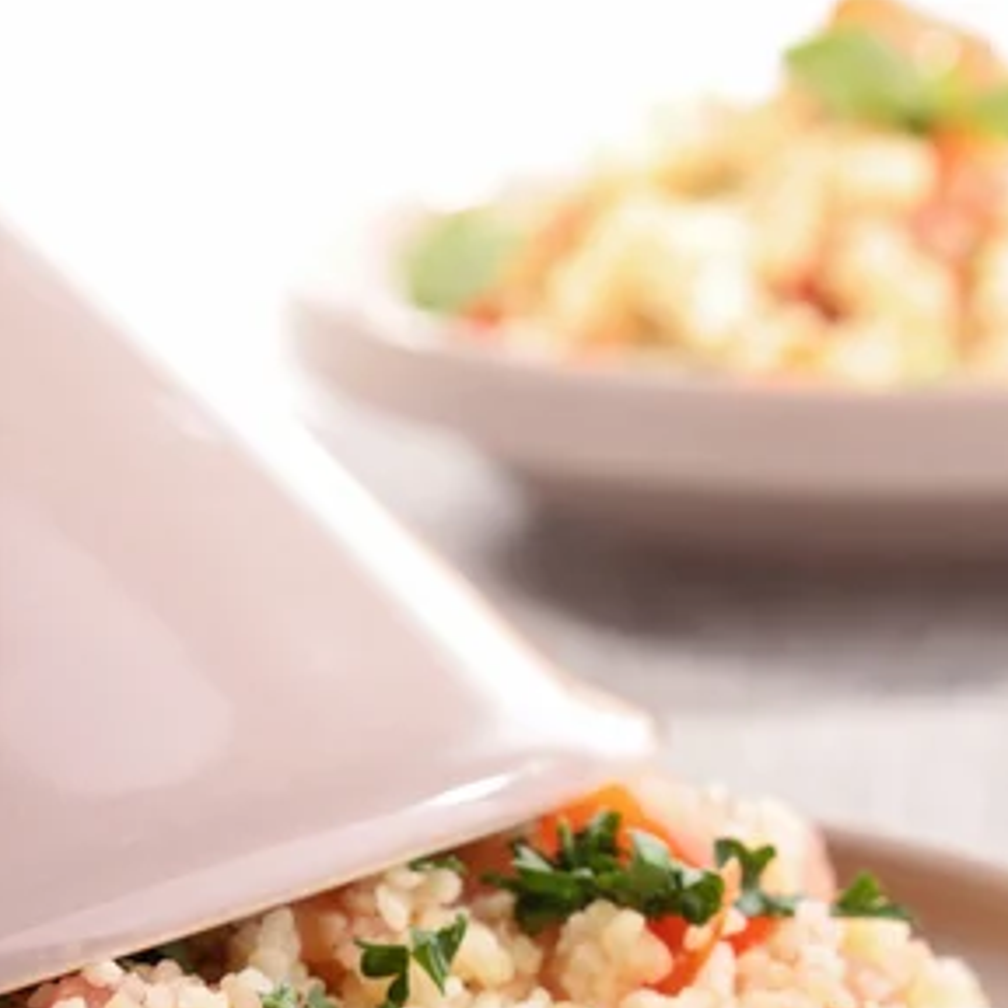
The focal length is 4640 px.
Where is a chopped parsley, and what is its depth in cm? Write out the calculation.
Position in the image: (607, 876)
Edges: (491, 876), (722, 883)
Size in pixels = √((722 - 491)² + (883 - 876)²) = 231 px
Real size ≈ 1.9 cm
Distance from the camera = focal length × real size / size in pixels = 4640 × 1.9 / 231 = 38.2 cm
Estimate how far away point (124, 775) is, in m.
0.359
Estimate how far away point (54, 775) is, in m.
0.357
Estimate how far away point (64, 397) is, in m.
0.374
